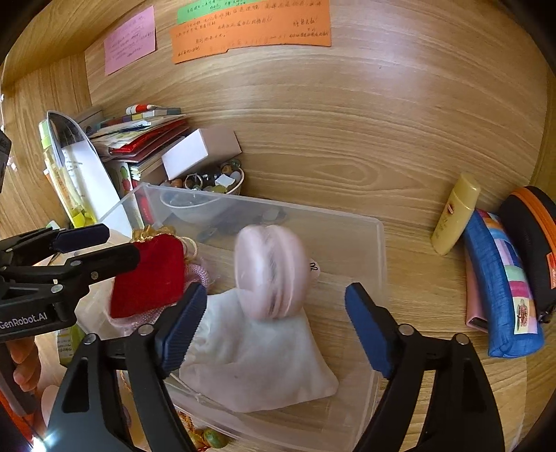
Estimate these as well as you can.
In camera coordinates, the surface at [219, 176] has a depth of 23.9 centimeters.
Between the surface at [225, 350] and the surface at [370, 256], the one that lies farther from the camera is the surface at [370, 256].
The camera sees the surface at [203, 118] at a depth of 24.7 centimeters.
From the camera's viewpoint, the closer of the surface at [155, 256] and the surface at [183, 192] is the surface at [155, 256].
